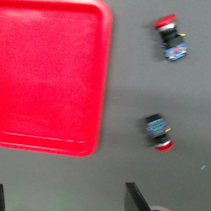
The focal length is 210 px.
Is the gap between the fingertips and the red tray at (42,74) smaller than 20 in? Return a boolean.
true

